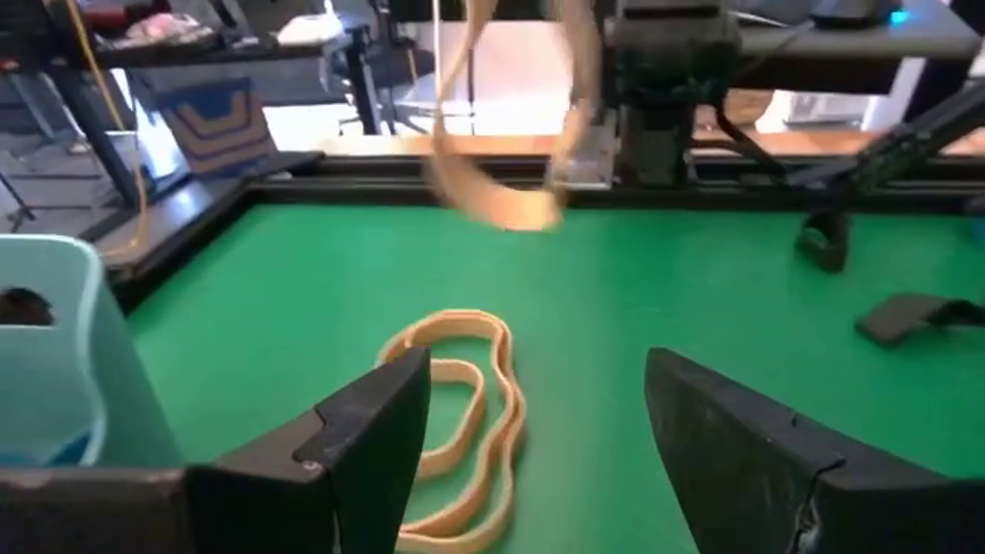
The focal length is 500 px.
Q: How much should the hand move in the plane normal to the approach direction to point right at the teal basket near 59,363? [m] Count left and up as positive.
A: [0.193, -0.047]
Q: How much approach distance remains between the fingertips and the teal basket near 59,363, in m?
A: 0.085
